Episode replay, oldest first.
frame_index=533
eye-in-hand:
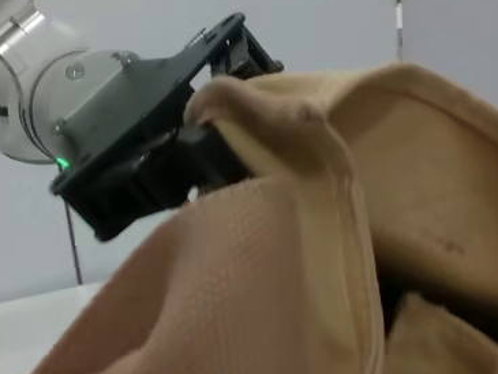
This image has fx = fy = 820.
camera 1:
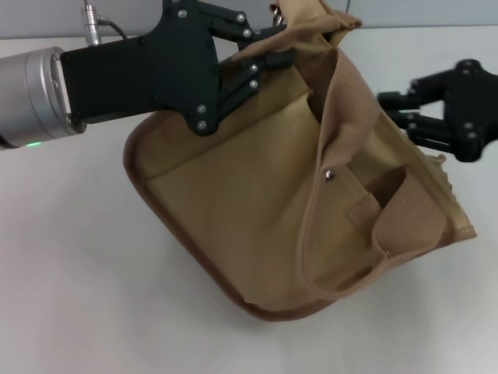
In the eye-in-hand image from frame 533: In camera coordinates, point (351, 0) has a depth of 92.4 cm.
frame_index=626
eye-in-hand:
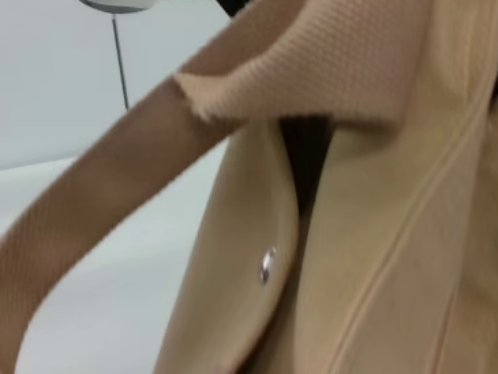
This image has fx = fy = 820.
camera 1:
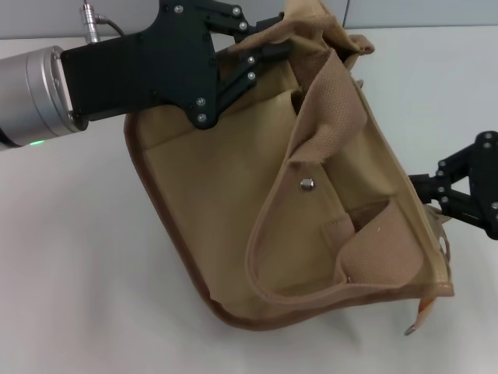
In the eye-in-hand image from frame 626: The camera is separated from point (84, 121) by 88.6 cm.
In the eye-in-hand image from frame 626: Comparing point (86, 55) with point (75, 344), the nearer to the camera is point (75, 344).
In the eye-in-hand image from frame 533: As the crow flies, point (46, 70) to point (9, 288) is 54.4 cm.
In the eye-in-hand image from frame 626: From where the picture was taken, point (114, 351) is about 57.5 cm away.
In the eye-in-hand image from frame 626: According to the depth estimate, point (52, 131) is 87.9 cm from the camera.
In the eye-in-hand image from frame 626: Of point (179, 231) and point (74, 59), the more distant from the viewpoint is point (74, 59).
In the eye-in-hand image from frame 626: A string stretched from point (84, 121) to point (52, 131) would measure 3.4 cm.
